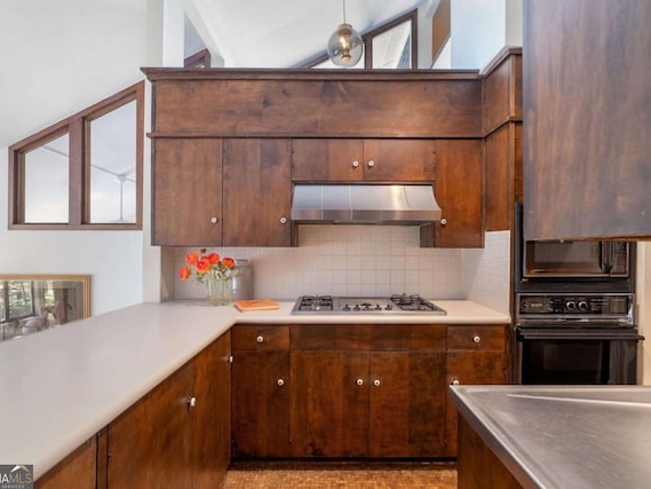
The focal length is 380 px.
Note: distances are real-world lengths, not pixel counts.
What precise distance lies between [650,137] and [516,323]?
80.8 inches

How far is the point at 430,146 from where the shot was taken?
257cm

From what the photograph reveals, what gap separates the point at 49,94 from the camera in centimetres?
332

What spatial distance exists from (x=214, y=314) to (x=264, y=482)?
1.01 m

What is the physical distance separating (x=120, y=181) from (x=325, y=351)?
2.66 meters

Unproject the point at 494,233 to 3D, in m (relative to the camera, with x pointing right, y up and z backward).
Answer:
(1.08, 0.07, -2.43)

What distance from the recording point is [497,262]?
240 centimetres

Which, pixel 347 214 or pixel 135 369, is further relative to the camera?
pixel 347 214

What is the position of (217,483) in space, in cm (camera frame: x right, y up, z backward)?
(-56, -125, -200)

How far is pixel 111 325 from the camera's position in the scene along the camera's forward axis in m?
1.96

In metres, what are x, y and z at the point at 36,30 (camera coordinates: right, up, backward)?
(-2.07, 1.53, -2.74)

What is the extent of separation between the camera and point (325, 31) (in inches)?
159

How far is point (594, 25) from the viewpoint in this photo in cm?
49

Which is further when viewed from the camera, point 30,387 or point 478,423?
point 30,387

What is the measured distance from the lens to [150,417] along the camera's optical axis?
127 cm

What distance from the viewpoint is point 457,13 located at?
3008mm

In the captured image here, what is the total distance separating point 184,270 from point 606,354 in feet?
8.47

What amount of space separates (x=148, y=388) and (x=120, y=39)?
300cm

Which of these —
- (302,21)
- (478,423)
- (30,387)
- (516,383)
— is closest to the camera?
(478,423)

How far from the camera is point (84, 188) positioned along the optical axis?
3581 millimetres

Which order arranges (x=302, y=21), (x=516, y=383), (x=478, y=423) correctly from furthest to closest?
(x=302, y=21), (x=516, y=383), (x=478, y=423)

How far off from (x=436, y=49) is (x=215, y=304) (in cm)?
306

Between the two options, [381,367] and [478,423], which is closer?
[478,423]
